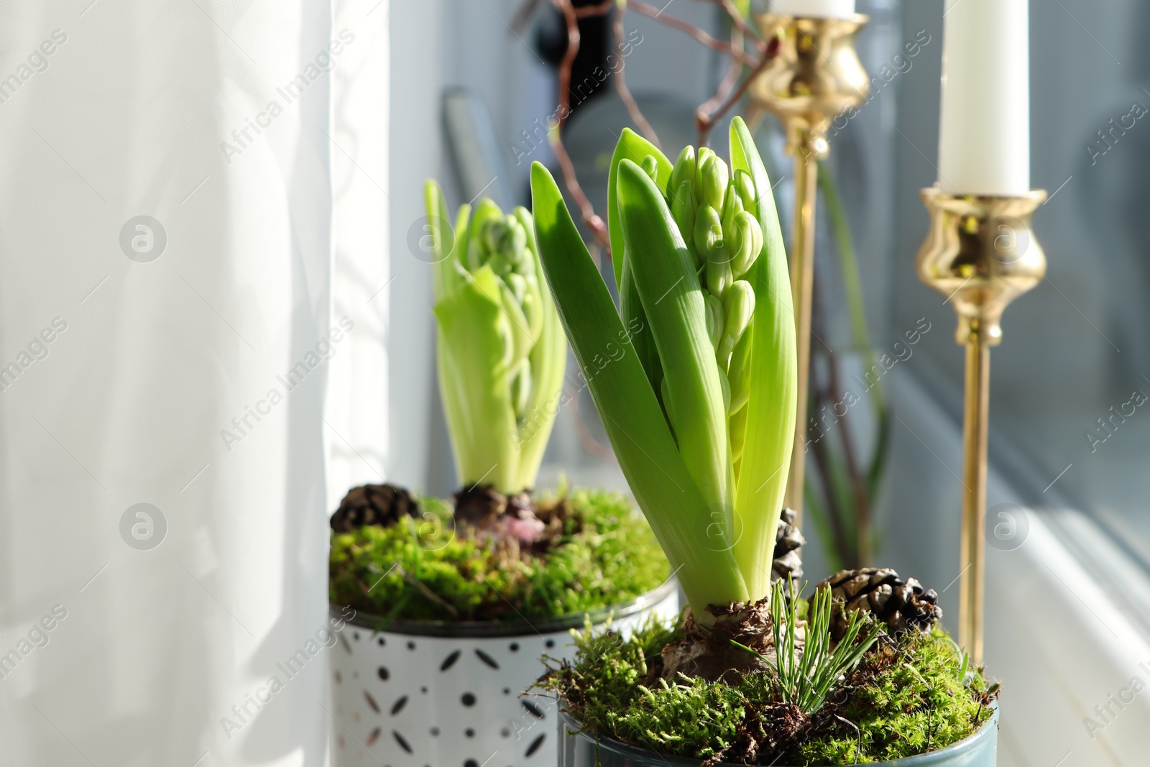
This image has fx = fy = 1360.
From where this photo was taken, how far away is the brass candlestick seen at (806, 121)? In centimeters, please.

Somewhere near 56.4 cm.

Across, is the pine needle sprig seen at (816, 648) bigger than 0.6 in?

yes

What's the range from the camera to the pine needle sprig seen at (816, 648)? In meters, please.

Depth: 0.393 m.

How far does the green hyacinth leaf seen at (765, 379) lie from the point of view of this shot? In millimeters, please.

The depth is 413 mm.

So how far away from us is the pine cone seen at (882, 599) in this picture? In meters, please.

Somewhere near 0.419 m.

